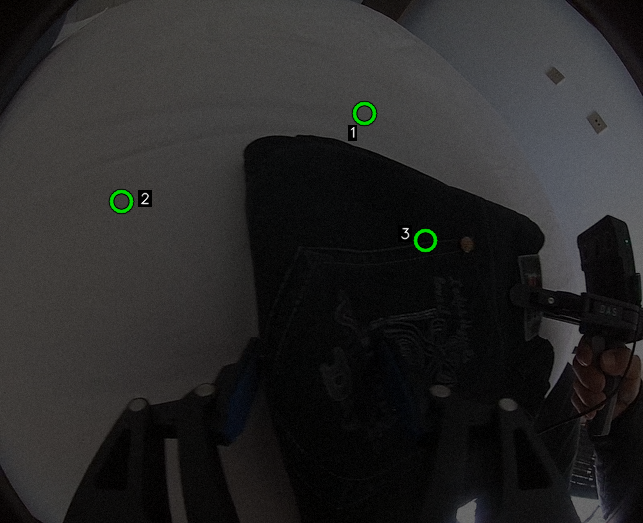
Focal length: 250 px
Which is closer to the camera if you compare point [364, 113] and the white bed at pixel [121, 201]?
The white bed at pixel [121, 201].
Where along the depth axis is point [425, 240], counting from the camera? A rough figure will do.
Approx. 6in.
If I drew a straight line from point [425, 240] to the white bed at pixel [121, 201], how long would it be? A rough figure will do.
Approx. 8in.
